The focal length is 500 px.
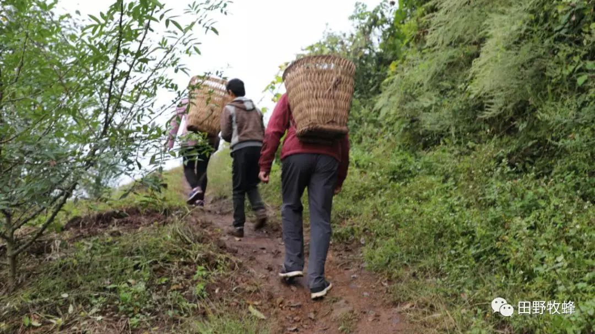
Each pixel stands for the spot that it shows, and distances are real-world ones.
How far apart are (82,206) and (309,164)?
3.97 m

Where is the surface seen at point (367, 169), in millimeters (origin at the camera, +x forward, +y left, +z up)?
(7551, -1055, -33)

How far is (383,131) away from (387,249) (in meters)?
3.91

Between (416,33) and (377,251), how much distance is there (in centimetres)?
478

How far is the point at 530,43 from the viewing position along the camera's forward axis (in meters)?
5.56

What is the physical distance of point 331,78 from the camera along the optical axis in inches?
172

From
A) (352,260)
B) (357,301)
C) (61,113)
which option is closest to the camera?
(61,113)

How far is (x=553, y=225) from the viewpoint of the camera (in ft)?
13.7

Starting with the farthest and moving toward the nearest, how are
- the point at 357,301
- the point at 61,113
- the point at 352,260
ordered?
the point at 352,260 → the point at 357,301 → the point at 61,113

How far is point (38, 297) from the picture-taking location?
151 inches

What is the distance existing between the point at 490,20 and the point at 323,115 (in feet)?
10.1

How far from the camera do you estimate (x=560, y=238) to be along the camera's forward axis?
397 centimetres

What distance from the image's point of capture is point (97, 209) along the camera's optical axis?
4.01m

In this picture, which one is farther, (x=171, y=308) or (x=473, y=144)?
(x=473, y=144)

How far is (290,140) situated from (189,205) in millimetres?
2908

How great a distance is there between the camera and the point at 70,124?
407 cm

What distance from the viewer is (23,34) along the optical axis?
3578 mm

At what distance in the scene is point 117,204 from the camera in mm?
6699

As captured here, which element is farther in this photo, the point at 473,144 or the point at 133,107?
the point at 473,144

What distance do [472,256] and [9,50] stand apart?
4.05m

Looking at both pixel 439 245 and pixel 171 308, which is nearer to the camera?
pixel 171 308

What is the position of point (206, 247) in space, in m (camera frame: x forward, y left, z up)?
(4.91, 0.88, -0.79)

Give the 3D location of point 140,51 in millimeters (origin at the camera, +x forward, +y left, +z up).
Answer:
(3734, 1164, 855)
